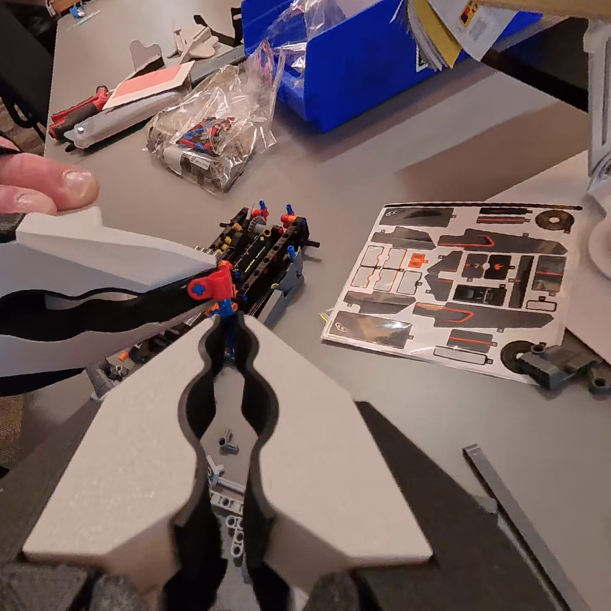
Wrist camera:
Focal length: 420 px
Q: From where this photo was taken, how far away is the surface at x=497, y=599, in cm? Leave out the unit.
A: 6.0
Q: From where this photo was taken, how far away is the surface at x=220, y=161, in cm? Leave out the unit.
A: 51.7
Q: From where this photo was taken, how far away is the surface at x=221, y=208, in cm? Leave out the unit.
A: 49.2
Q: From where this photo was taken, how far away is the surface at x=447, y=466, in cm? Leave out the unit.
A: 26.5
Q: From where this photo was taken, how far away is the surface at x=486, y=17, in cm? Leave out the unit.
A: 40.9
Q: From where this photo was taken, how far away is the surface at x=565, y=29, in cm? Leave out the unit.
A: 54.3
